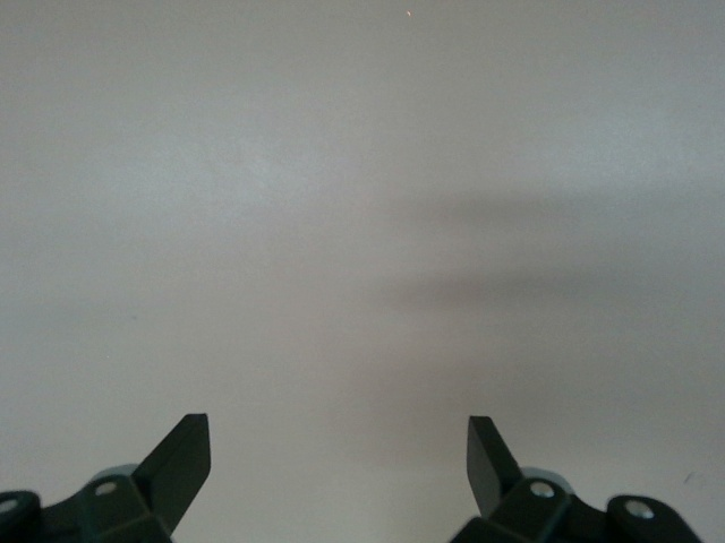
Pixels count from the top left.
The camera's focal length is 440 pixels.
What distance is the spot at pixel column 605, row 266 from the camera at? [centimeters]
Roughly 51.0 cm.
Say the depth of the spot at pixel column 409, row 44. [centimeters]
Roughly 47.7 cm.
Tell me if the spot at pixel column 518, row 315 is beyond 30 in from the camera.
No.
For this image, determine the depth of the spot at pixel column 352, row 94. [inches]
Roughly 19.2 in.
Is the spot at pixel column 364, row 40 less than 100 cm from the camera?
Yes.
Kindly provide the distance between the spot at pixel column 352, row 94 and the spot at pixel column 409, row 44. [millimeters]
Roughly 80 mm.
